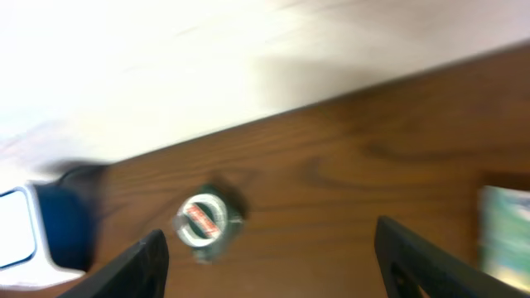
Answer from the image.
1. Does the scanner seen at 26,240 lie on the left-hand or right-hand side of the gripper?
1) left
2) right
1) left
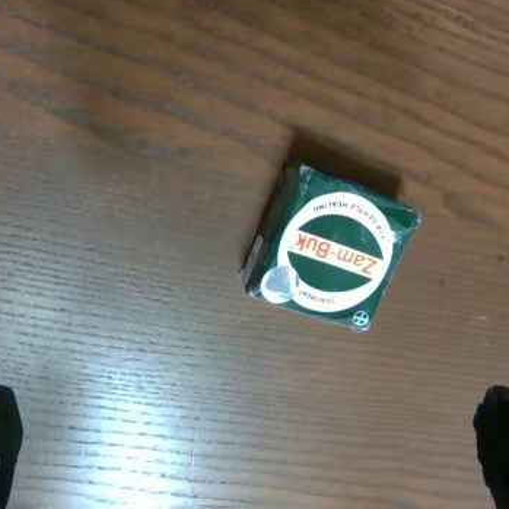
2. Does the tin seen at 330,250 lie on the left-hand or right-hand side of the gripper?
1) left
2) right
2) right
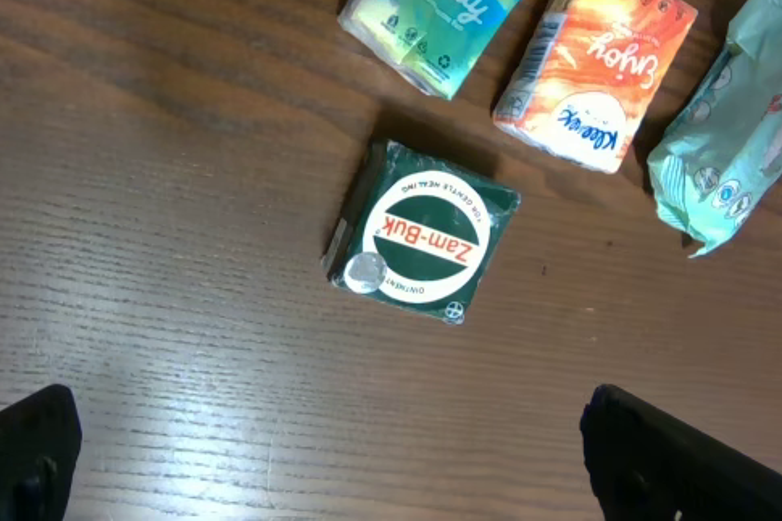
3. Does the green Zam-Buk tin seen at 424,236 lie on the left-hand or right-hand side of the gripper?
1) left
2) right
2) right
